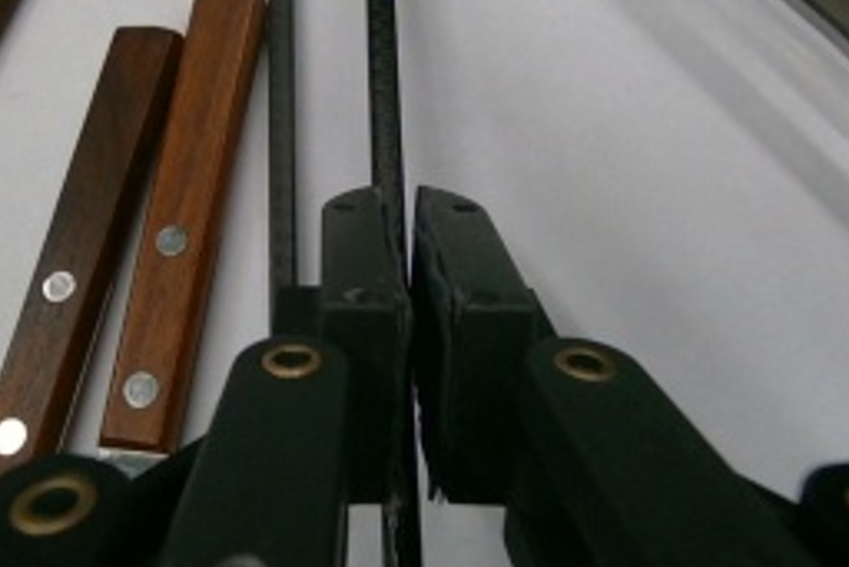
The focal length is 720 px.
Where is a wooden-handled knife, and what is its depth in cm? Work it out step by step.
Pixel: (177, 260)
Opposite edges: (147, 222), (215, 236)
Size in the image = sqrt((215 - 147)**2 + (236 - 222)**2) = 69 px
Real size ~ 1.3 cm
Depth = focal length * real size / size in the image = 720 * 1.3 / 69 = 13.6 cm
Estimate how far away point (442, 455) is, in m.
0.08
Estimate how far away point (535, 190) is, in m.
0.14
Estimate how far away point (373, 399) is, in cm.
7.4
